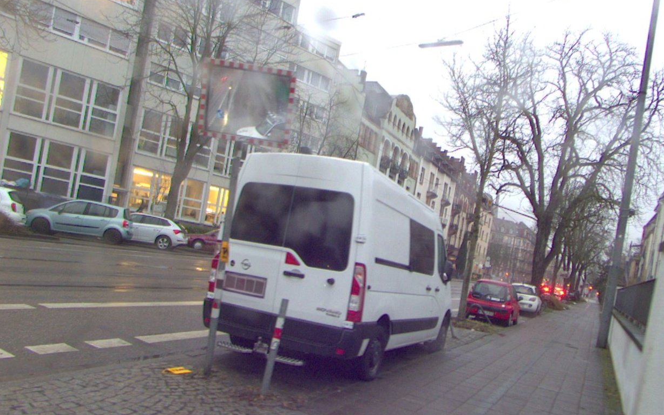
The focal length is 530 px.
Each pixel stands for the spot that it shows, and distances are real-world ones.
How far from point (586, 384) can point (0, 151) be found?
2980cm

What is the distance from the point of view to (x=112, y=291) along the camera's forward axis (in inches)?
392

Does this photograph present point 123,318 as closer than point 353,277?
No

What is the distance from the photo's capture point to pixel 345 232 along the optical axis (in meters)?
5.77

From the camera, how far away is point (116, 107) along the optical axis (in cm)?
3199

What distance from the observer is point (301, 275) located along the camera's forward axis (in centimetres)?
578

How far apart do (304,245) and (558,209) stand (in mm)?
28253

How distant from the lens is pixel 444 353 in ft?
30.7

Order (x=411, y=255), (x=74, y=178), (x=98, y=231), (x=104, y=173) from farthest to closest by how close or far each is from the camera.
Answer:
(x=104, y=173)
(x=74, y=178)
(x=98, y=231)
(x=411, y=255)

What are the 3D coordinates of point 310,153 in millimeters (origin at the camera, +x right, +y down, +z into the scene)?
(-235, -573, 6109)

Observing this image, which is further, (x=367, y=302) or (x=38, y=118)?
(x=38, y=118)

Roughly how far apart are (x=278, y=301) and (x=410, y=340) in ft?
8.26

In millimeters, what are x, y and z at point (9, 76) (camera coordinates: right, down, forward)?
(-16397, -6362, 28744)

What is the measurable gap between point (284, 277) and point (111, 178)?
28524 millimetres

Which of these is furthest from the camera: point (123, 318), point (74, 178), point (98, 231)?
point (74, 178)

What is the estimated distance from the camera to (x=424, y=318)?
7981mm

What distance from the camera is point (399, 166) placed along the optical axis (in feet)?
216

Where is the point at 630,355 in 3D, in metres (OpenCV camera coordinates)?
(4.22, 2.01, 7.21)

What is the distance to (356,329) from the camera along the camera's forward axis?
566 centimetres

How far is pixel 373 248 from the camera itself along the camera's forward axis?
5846 millimetres

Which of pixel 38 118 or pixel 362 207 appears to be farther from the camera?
pixel 38 118

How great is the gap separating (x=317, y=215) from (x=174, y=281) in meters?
8.20

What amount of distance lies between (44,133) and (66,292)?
23.9 m
